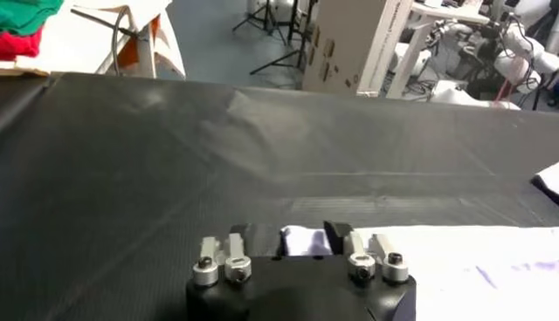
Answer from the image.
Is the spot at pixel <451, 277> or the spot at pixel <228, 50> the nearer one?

spot at pixel <451, 277>

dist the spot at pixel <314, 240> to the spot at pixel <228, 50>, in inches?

100.3

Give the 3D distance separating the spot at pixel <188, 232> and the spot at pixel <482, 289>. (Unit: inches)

9.0

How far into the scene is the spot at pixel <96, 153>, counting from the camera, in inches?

10.3

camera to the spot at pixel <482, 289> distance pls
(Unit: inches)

8.6

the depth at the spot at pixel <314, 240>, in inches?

9.7

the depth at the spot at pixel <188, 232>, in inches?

8.6

